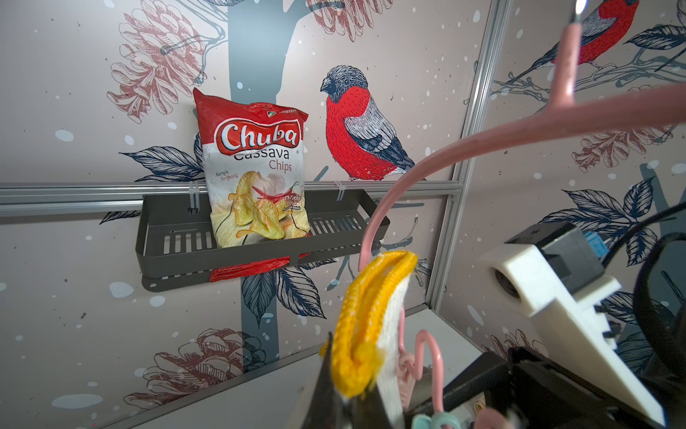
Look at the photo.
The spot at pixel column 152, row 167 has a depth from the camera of 40.5 cm.
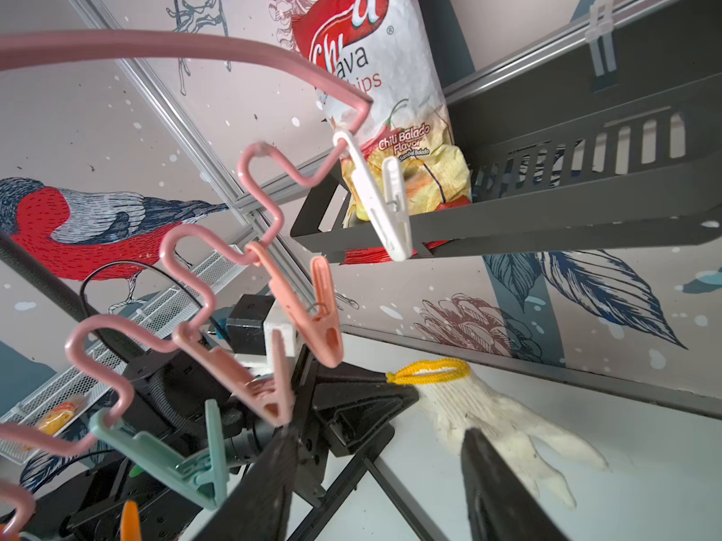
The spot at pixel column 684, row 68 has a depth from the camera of 18.8 cm.
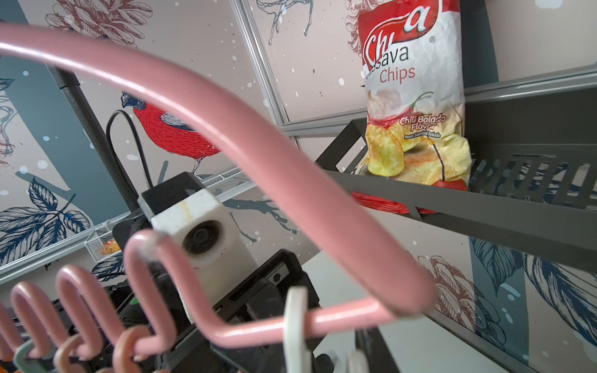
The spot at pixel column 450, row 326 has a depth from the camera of 50.8 cm.
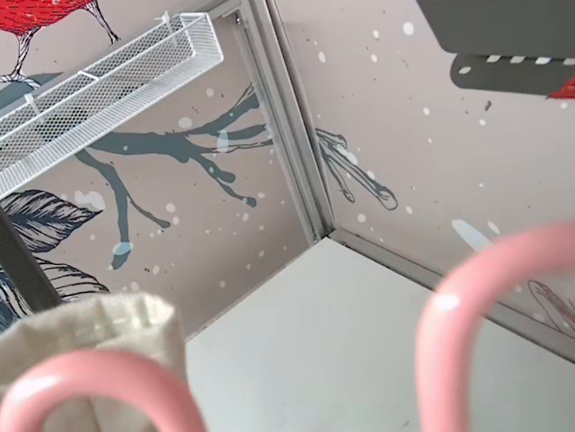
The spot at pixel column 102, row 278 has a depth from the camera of 70.1 cm.
